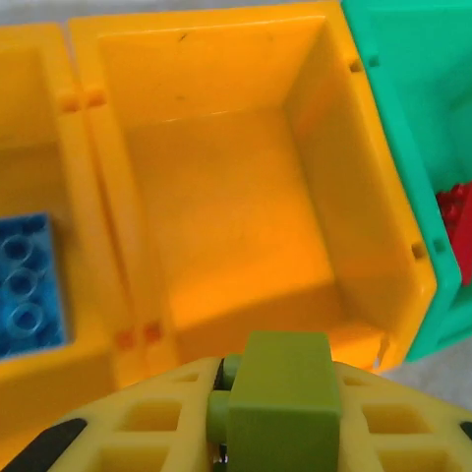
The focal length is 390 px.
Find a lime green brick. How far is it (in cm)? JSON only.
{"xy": [282, 389], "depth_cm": 6.5}
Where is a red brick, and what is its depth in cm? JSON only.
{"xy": [464, 210], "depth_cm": 22.9}
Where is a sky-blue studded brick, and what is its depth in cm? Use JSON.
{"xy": [18, 286], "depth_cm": 17.7}
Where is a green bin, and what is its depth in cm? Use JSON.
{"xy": [433, 58], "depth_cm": 23.9}
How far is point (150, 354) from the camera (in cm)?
13.3
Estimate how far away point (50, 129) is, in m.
0.197
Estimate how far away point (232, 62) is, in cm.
18.7
